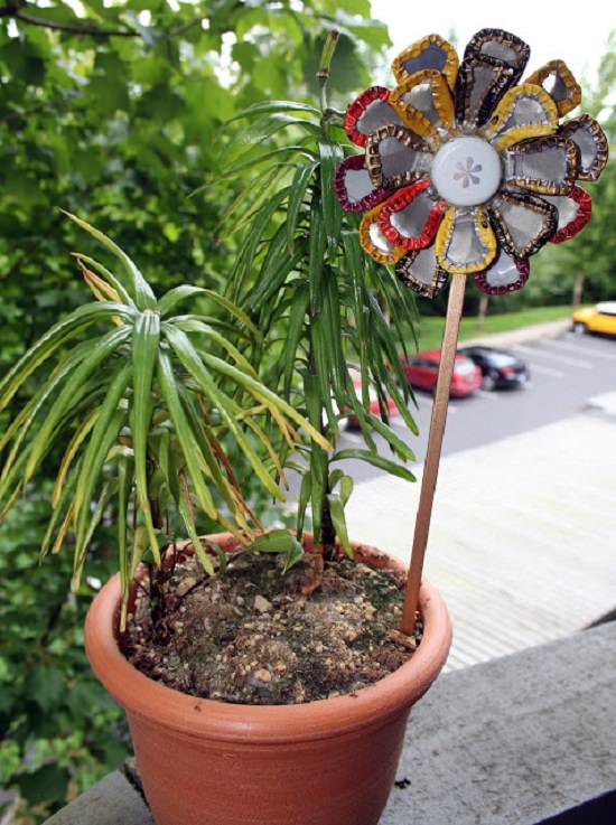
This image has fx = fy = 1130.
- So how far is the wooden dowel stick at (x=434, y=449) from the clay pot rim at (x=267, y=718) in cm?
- Somewhere around 14.9 cm.
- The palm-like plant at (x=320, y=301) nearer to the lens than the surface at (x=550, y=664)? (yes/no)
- Yes.
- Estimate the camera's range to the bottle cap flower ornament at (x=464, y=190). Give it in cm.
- Roughly 51.0 cm from the viewpoint.
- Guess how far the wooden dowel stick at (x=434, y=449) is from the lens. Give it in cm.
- 54.7 cm from the camera.
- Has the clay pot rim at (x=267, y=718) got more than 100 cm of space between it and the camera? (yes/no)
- No.
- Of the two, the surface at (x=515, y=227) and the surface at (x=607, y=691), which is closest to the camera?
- The surface at (x=515, y=227) is nearer.
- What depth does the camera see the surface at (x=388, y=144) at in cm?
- Approximately 51.1 cm.
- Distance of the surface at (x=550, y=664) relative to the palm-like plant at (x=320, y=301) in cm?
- My estimate is 29.6 cm.
